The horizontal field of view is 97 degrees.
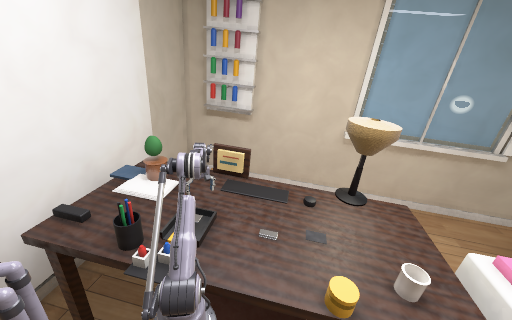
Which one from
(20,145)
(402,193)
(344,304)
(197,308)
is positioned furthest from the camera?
(402,193)

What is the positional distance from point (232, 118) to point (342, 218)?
194.6 cm

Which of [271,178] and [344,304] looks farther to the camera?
[271,178]

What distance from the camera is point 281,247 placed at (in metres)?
1.034

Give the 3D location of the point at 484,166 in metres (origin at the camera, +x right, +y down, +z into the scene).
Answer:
(2.493, 0.071, 2.465)

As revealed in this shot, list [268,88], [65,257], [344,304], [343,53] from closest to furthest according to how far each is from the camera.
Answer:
1. [344,304]
2. [65,257]
3. [343,53]
4. [268,88]

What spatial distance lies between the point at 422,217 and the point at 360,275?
7.578 feet

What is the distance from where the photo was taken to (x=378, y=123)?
3.974ft

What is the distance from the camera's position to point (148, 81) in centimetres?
212.5

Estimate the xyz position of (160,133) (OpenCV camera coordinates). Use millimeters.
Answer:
(-1038, -288, 2456)

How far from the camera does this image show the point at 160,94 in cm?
233.9

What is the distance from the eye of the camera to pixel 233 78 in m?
2.531

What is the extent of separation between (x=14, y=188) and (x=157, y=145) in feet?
2.338

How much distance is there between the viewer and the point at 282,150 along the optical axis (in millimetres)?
2870

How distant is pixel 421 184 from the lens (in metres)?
2.682

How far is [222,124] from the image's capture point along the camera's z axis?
2.896 m

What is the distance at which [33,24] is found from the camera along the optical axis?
111.1 centimetres

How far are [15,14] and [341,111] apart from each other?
8.394ft

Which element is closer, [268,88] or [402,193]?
[268,88]

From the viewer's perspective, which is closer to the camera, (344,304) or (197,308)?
(197,308)

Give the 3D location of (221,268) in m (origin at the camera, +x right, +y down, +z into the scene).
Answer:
(-0.138, 0.435, 0.905)

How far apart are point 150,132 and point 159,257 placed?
156.1 centimetres

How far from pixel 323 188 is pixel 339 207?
5.323 feet
